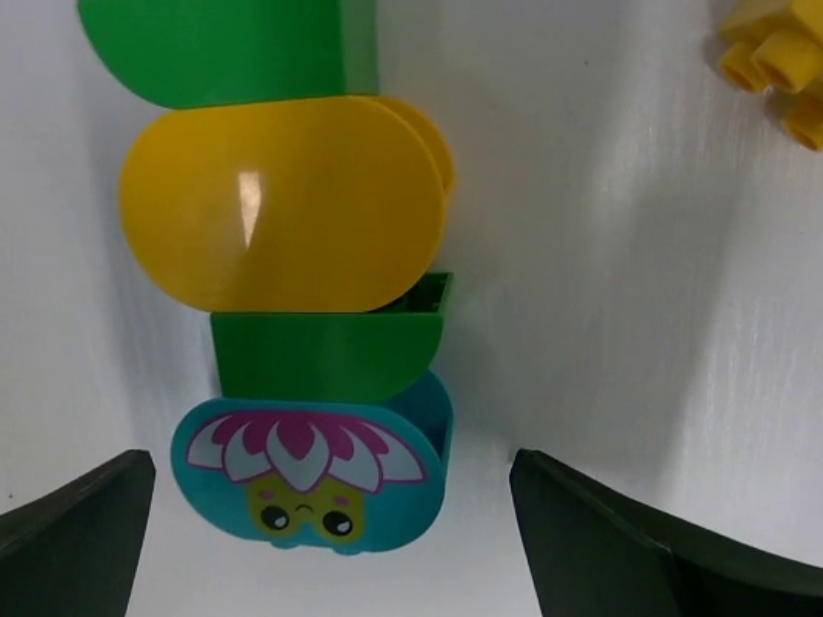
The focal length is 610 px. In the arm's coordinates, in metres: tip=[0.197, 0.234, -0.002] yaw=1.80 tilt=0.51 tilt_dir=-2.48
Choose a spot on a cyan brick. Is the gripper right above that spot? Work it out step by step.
Cyan brick: pixel (306, 477)
Where the gripper would land: (330, 464)
Offset right in the image ≈ -0.002 m
Offset up in the image ≈ 0.007 m (measured in the arm's xy plane; from this camera angle, the point appears below the landing spot)
Image right, in the arm's axes = (cos(yaw), sin(yaw)) = (cos(1.80), sin(1.80)) = (-0.227, 0.974)
Image up, in the arm's axes = (-sin(yaw), cos(yaw)) = (-0.974, -0.227)
Move = offset right * image right + offset up * image up = -0.002 * (-0.227, 0.974) + 0.007 * (-0.974, -0.227) = (-0.006, -0.004) m
New position = tip + move = (0.197, 0.234) + (-0.006, -0.004) = (0.191, 0.230) m
Length of the move = sqrt((-0.006)^2 + (-0.004)^2) = 0.007 m
Lined up (within 0.02 m)? 0.007 < 0.02, so yes
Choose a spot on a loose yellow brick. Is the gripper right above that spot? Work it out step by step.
Loose yellow brick: pixel (777, 53)
Where the gripper would land: (330, 464)
Offset right in the image ≈ 0.073 m
Offset up in the image ≈ 0.087 m
Image right, in the arm's axes = (cos(yaw), sin(yaw)) = (cos(1.80), sin(1.80)) = (-0.227, 0.974)
Image up, in the arm's axes = (-sin(yaw), cos(yaw)) = (-0.974, -0.227)
Move = offset right * image right + offset up * image up = 0.073 * (-0.227, 0.974) + 0.087 * (-0.974, -0.227) = (-0.101, 0.051) m
New position = tip + move = (0.197, 0.234) + (-0.101, 0.051) = (0.096, 0.285) m
Length of the move = sqrt((-0.101)^2 + 0.051^2) = 0.113 m
Lined up (within 0.02 m)? 0.113 >= 0.02, so no
